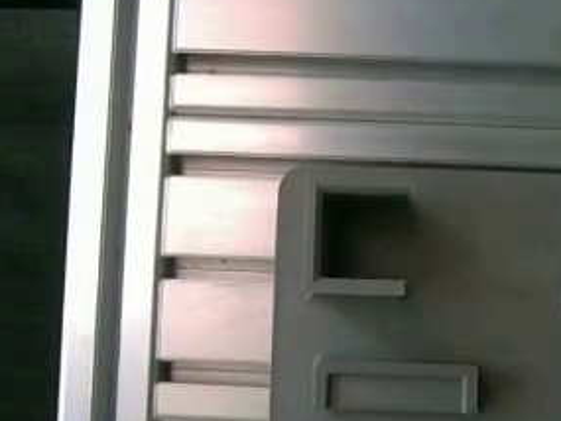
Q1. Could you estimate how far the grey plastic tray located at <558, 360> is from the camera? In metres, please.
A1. ~0.278 metres

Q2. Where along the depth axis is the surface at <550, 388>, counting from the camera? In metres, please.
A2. ~0.278 metres

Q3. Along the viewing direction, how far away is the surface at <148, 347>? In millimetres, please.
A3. ~304 millimetres

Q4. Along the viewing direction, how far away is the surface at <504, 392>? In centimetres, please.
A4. ~27.9 centimetres

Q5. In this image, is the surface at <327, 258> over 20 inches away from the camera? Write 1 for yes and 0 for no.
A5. 0

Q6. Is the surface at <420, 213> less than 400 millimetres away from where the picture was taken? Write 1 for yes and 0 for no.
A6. 1

